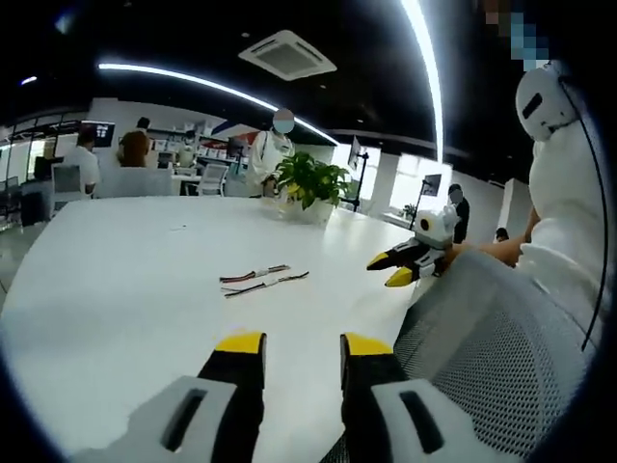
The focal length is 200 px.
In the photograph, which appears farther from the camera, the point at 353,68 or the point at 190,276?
the point at 353,68

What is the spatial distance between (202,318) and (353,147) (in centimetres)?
222.6

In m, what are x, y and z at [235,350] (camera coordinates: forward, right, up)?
(0.080, -0.032, -0.052)

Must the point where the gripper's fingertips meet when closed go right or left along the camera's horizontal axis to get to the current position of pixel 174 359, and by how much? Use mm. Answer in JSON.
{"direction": "left", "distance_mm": 130}

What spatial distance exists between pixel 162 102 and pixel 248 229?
6.065 meters

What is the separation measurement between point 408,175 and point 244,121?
4.977 m

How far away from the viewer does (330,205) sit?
2.932ft

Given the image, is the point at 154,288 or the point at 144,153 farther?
the point at 144,153

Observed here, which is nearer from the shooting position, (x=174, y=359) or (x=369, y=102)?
(x=174, y=359)

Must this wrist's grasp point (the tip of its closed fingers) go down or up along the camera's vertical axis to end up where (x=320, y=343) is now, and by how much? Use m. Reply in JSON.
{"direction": "down", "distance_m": 0.081}

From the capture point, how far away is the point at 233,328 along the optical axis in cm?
22.4

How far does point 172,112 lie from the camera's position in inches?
158.67

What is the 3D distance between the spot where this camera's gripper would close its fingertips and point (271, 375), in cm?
10.2

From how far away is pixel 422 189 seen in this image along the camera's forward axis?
269.2 centimetres

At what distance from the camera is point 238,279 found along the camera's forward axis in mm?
341

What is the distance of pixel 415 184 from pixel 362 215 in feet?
12.411

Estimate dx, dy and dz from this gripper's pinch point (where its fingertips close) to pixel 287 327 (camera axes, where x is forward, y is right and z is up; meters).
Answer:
(0.126, -0.021, -0.066)

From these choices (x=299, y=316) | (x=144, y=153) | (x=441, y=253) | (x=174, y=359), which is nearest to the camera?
(x=174, y=359)

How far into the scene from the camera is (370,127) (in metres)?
4.303

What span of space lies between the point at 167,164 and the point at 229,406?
6123mm

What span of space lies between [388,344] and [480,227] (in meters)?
5.490

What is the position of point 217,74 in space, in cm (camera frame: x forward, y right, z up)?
(266.7, -168.0, 313.1)

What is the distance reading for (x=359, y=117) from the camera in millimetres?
3890

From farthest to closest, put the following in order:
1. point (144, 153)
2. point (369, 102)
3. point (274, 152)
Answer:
point (369, 102) > point (144, 153) > point (274, 152)

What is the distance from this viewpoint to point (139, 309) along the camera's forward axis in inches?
7.43

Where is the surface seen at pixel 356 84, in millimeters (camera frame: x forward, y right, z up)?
(2558, 833, 2528)

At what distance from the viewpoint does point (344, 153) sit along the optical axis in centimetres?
553.6
